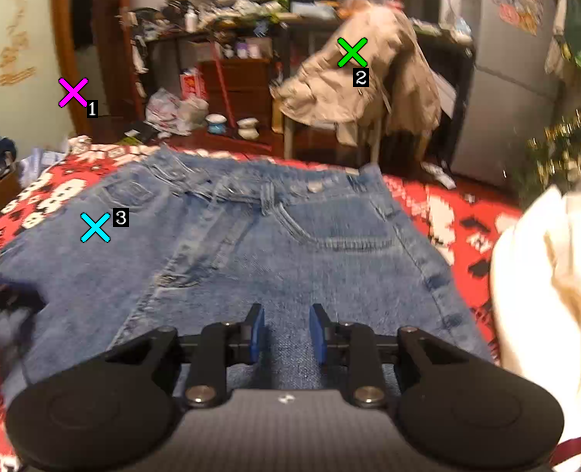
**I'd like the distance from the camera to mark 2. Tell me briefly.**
Its depth is about 76.3 centimeters.

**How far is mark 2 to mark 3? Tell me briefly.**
Best guess: 86.6 centimeters.

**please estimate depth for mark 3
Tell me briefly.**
Approximately 26.2 centimeters.

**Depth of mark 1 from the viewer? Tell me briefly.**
Approximately 126.3 centimeters.

